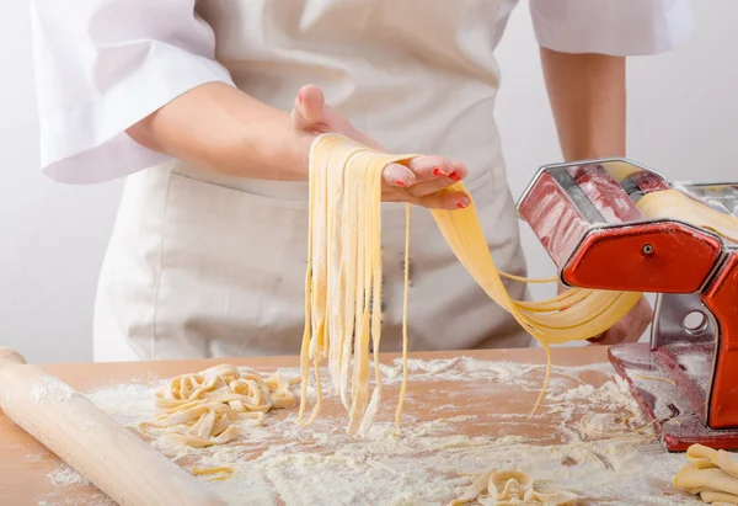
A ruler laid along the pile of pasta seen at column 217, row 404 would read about 0.16 metres.
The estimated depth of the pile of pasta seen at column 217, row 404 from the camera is 1.47 metres.
